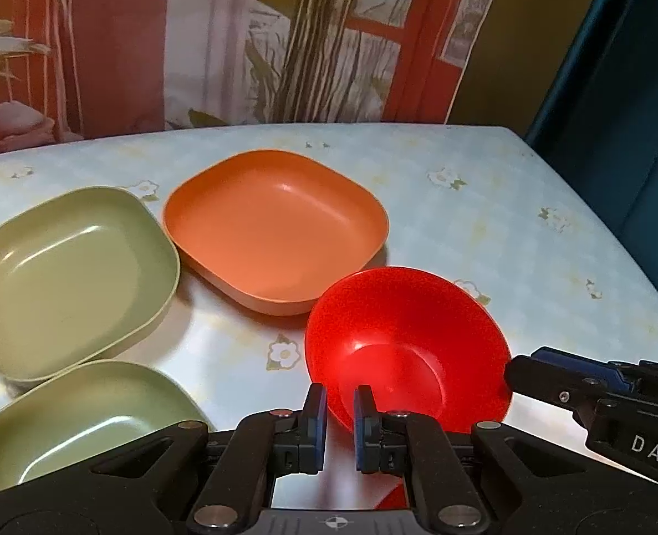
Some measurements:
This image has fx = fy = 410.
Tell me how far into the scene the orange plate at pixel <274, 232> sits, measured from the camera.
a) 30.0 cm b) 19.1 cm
a
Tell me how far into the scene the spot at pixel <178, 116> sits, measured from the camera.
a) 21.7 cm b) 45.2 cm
b
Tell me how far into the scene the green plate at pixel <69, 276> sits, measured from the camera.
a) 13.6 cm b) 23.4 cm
b
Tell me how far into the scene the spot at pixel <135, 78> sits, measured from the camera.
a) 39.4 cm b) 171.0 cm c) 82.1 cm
a
